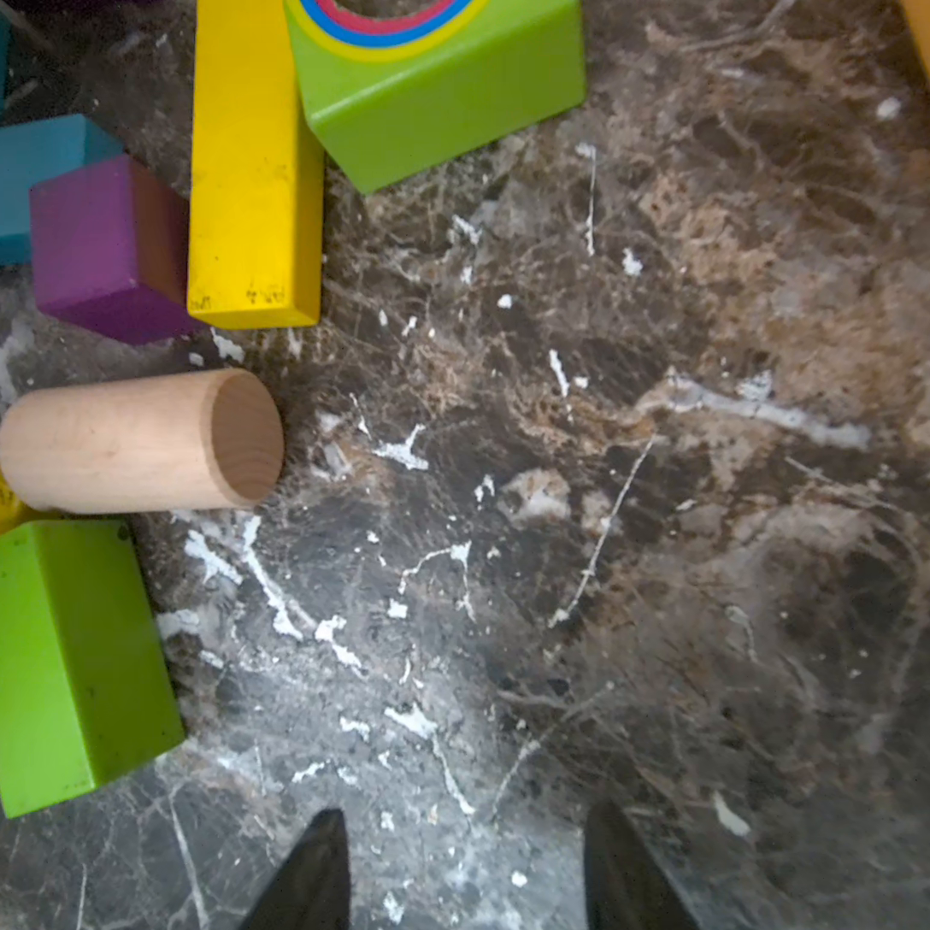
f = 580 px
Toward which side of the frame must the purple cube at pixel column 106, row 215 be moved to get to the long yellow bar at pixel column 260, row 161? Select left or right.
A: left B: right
B: right

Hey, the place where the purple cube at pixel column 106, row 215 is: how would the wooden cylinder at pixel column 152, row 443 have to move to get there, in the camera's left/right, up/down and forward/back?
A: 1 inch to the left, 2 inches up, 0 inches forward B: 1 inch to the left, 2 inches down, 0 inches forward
A: 1 inch to the left, 2 inches up, 0 inches forward

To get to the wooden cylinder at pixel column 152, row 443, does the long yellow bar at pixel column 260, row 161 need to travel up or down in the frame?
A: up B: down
B: down

